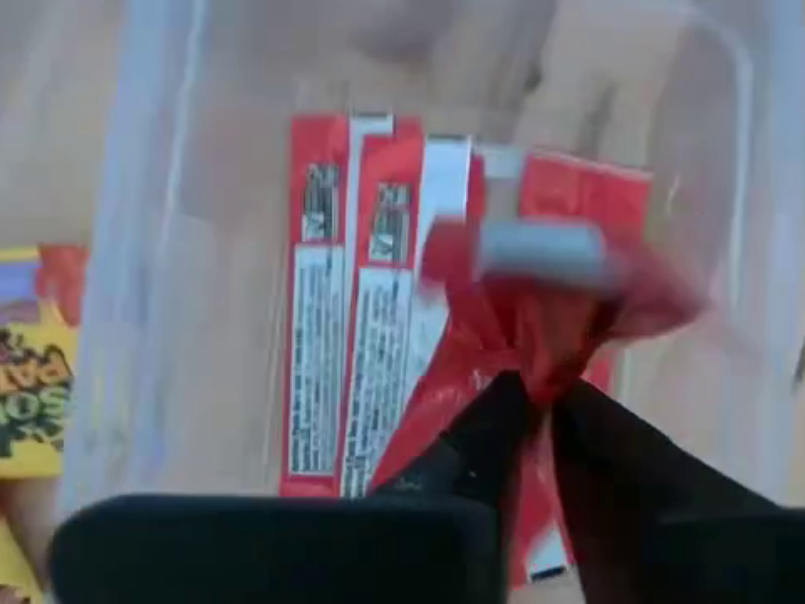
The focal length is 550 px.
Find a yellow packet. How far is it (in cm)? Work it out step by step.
Pixel: (12, 287)
Edges: (15, 250), (15, 477)
Size in the image = 477 - 250 = 227 px
Real size ≈ 7.5 cm
Distance = focal length · real size / size in the image = 550 · 7.5 / 227 = 18.2 cm
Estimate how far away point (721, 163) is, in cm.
22.4
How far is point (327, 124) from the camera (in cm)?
20.8
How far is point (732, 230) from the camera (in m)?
0.223
